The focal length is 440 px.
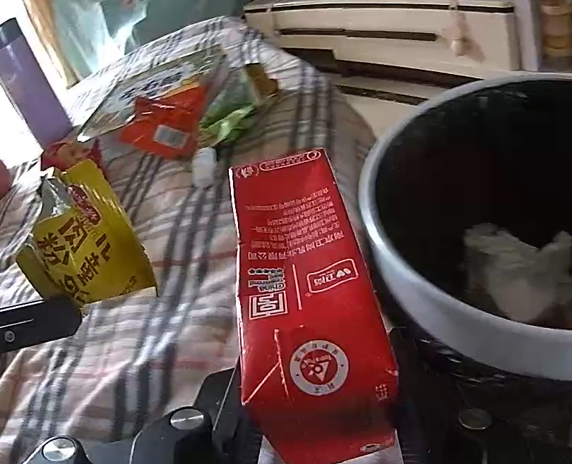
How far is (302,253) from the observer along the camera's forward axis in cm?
10.1

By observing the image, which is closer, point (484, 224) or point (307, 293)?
point (307, 293)

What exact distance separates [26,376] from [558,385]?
0.288 m

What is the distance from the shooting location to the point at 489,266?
0.236 m

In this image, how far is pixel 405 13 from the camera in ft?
3.667

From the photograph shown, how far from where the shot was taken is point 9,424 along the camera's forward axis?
207 mm

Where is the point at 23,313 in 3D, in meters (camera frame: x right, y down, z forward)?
(-0.115, 0.035, 0.163)

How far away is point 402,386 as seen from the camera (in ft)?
0.266

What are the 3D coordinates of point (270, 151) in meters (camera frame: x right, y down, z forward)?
(-0.011, -0.057, 0.305)

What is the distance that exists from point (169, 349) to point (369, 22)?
4.252ft

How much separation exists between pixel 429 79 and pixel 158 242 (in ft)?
3.916

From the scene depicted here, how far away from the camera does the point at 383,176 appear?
219 mm

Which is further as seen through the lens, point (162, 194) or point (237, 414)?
point (162, 194)

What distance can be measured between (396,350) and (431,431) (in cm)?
2.6

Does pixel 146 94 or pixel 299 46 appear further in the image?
pixel 299 46

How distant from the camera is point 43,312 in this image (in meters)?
0.167

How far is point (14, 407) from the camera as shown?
21.7 centimetres

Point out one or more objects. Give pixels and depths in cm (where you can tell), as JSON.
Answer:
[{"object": "round black bin", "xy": [557, 235]}, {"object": "TV stand", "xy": [423, 24], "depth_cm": 109.8}, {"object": "red milk carton", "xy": [310, 299], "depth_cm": 9.0}]
